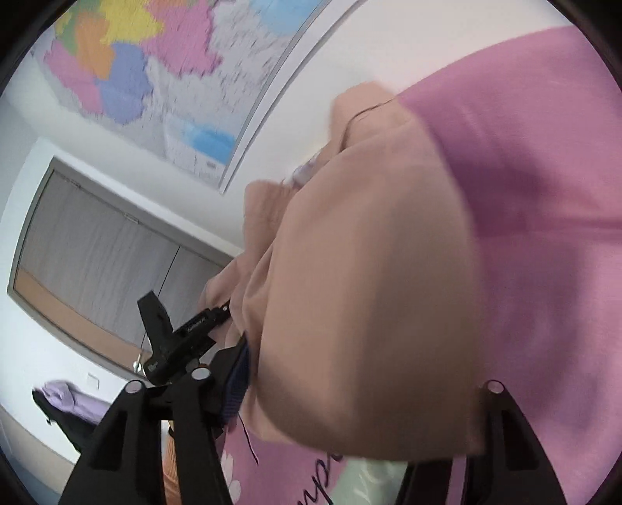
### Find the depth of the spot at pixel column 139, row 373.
101.5 cm

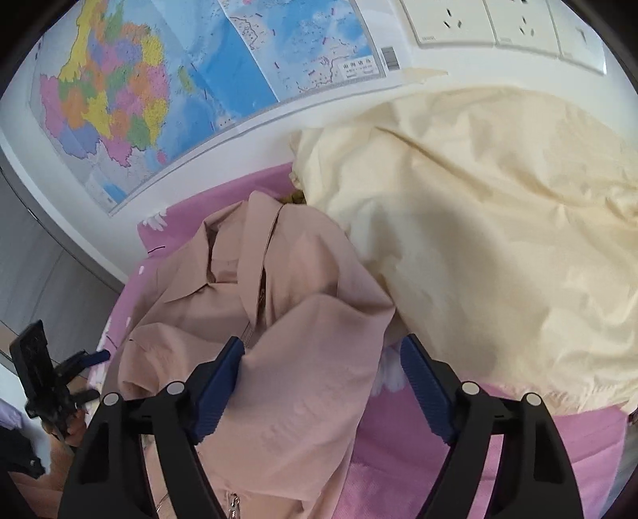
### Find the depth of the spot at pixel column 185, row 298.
31.9 cm

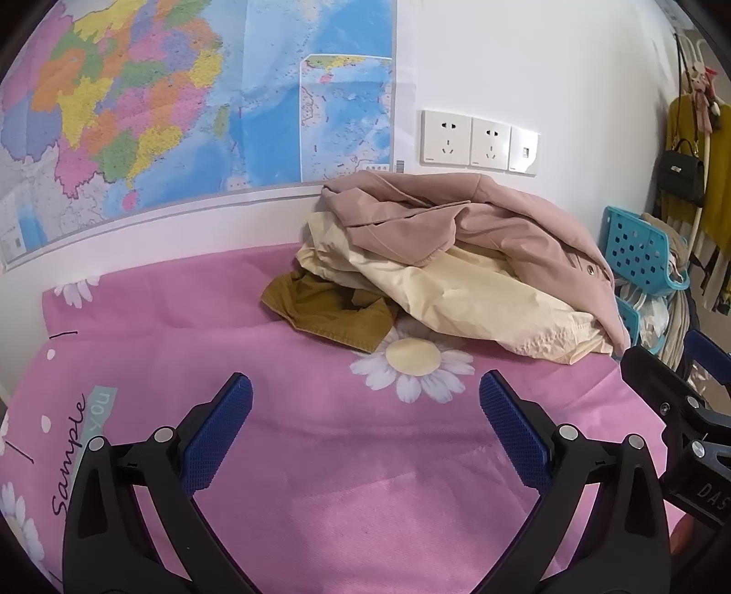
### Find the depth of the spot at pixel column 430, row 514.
16.1 cm

